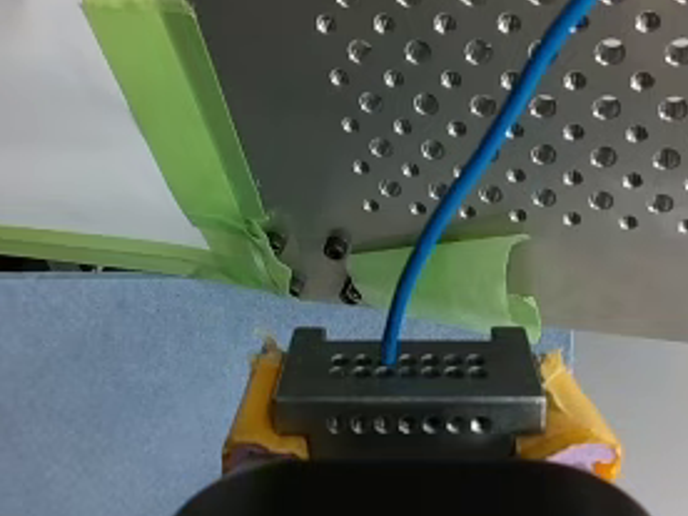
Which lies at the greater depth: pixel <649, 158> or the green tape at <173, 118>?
green tape at <173, 118>

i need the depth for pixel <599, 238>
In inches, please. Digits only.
11.2

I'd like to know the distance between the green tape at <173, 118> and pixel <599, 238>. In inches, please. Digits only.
6.9

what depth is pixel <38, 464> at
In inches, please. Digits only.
20.5

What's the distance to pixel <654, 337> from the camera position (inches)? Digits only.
12.4

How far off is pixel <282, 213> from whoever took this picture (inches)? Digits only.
13.0

